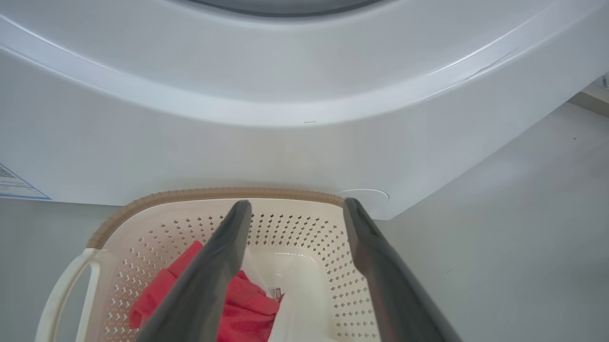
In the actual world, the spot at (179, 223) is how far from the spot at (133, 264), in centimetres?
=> 5.0 centimetres
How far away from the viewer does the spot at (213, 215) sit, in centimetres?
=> 23.5 centimetres
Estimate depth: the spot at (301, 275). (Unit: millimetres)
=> 321 millimetres
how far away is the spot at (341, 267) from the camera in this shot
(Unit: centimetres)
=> 29.4 centimetres
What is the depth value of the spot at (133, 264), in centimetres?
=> 20.1 centimetres
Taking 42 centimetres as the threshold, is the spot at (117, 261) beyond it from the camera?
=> no
